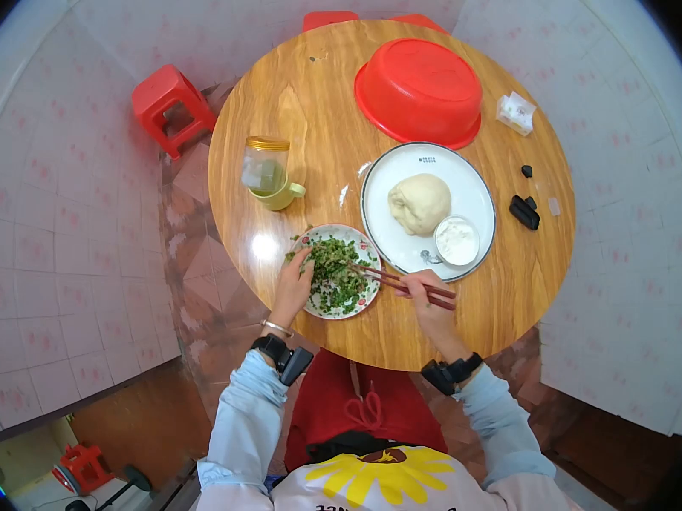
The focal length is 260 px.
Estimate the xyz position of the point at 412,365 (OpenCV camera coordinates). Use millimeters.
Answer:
(169, 257, 563)

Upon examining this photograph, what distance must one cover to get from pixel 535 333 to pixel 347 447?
170.6 cm

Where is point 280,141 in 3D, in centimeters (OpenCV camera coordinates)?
(-10.8, -20.6, 43.2)

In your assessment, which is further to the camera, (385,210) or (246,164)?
(385,210)

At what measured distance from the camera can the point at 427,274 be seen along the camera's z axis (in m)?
0.387

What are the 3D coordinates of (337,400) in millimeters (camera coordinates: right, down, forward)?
(-4, 278, 450)

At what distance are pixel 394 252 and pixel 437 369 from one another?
0.273 meters

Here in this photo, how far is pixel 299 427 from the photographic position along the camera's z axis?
425mm

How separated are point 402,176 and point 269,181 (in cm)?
31.6

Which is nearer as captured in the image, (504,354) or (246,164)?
(246,164)

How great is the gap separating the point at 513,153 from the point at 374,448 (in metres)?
0.845

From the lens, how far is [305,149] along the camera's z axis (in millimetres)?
617

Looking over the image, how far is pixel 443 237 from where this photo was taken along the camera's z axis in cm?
53.1

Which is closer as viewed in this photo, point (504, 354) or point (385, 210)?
point (385, 210)

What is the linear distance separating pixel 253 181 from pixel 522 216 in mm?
695

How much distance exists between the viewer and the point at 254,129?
2.054 ft

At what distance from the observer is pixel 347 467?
0.730 feet

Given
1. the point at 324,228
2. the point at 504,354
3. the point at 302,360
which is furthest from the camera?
the point at 504,354

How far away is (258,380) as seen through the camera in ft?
1.106

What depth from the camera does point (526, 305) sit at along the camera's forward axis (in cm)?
59.3

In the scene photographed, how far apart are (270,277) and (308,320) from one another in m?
0.130

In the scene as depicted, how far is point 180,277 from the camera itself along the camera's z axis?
1298 millimetres

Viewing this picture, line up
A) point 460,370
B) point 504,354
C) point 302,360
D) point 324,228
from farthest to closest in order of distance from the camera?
point 504,354
point 324,228
point 302,360
point 460,370
